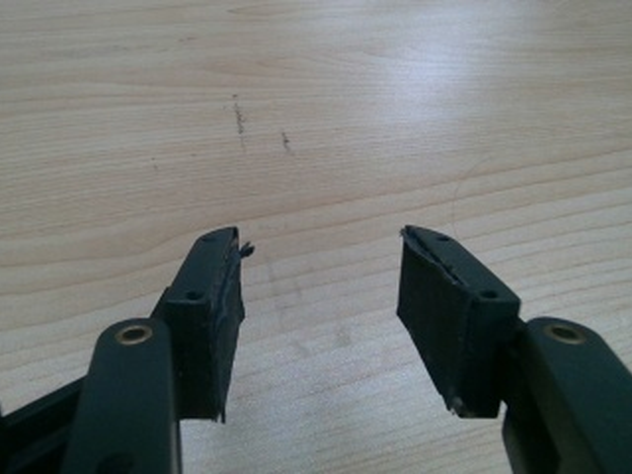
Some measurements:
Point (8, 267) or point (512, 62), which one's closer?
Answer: point (8, 267)
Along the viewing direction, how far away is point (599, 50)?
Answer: 28.1 cm
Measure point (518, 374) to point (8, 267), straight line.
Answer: 17.8 cm
